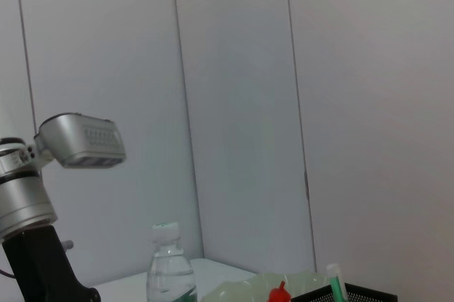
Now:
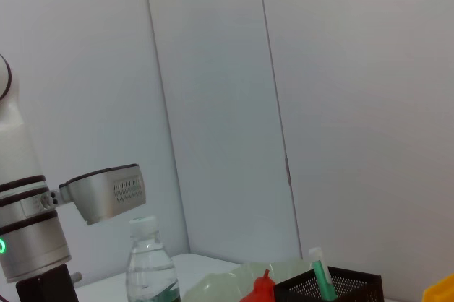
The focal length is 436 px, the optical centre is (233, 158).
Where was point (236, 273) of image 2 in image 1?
[251, 282]
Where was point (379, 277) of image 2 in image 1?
[396, 296]
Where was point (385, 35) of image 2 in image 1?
[412, 58]
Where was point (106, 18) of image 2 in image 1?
[136, 25]
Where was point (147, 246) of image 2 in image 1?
[169, 251]
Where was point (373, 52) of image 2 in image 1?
[398, 73]
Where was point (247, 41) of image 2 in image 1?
[273, 55]
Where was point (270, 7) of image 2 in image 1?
[297, 23]
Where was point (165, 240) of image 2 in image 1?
[181, 244]
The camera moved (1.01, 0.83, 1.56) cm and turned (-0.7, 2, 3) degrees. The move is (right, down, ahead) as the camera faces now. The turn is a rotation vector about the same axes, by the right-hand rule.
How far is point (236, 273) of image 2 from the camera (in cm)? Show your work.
In image 1: (251, 282)
Lens distortion: small
Corrected for the turn = (251, 282) rotated by (0.7, -2, -3) degrees = (242, 275)
Shift in x = 242 - 236 = 6 px, too small to triangulate
Estimated depth: about 66.4 cm
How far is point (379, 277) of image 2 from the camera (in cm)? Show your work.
In image 1: (396, 296)
Lens distortion: small
Corrected for the turn = (396, 296) rotated by (0.7, -2, -3) degrees = (385, 280)
Shift in x = 385 - 379 = 6 px, too small to triangulate
Estimated depth: about 40.3 cm
